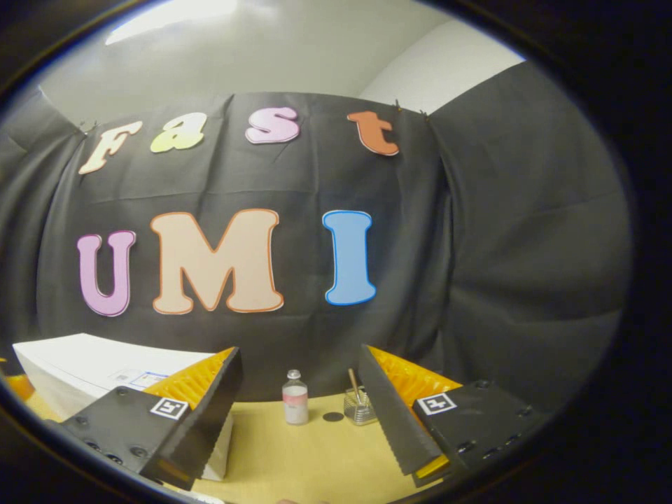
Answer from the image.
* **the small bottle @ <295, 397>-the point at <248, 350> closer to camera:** small bottle @ <295, 397>
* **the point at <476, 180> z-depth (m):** 0.77
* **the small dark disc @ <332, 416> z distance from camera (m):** 0.45
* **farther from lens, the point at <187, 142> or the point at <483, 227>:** point at <483, 227>
